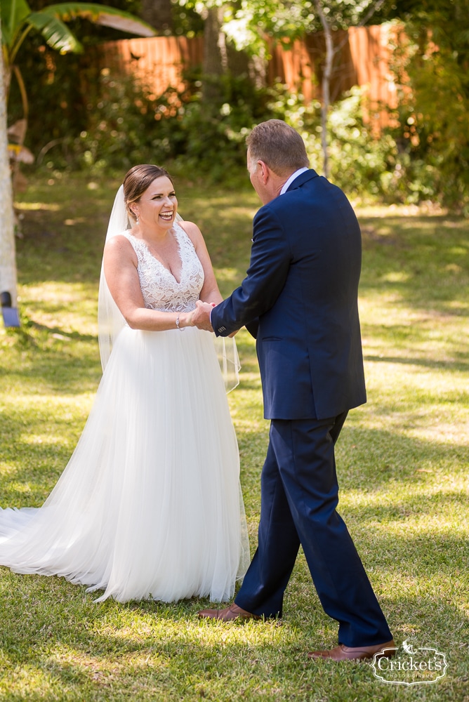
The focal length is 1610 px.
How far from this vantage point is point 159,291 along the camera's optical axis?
26.6 feet

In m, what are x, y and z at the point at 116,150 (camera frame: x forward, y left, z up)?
(36.69, 2.68, 4.56)

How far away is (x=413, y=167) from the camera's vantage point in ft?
96.1

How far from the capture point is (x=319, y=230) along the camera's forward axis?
6.28 m

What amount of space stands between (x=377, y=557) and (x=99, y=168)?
28319 millimetres

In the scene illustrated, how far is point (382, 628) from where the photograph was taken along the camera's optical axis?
21.9 ft

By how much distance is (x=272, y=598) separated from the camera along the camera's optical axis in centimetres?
736

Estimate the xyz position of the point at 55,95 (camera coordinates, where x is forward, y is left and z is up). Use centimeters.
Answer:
(3909, 433, 619)

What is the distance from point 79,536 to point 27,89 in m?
32.0

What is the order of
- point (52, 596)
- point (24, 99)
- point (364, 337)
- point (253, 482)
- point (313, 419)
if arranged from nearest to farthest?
point (313, 419)
point (52, 596)
point (253, 482)
point (364, 337)
point (24, 99)

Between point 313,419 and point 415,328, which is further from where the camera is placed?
point 415,328

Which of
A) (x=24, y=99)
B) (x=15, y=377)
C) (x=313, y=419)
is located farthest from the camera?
(x=24, y=99)

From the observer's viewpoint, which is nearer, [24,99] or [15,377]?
[15,377]

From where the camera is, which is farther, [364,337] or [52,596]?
[364,337]

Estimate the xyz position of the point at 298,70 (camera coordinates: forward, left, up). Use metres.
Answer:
(34.22, -1.36, 5.96)

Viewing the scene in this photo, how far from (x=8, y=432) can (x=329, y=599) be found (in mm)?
6497

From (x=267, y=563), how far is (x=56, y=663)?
1021mm

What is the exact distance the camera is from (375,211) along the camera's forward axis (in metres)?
29.1

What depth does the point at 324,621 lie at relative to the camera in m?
7.47

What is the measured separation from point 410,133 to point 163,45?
9.61 m

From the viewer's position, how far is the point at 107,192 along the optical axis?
32344 mm

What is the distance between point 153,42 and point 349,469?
89.9 ft

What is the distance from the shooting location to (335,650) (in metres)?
6.76
